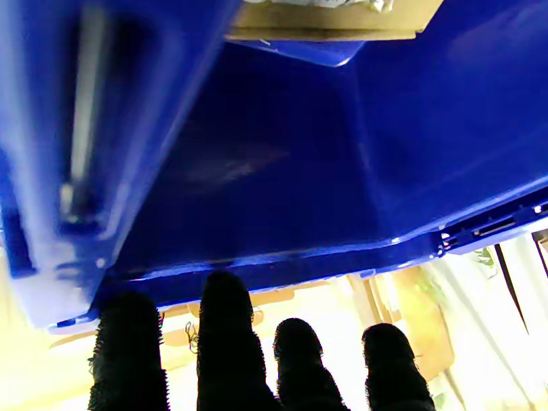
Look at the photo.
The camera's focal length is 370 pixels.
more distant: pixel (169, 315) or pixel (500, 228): Pixel (169, 315).
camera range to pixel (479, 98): 6.9 inches.
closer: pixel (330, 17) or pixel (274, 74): Pixel (330, 17).
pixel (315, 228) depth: 7.3 inches.
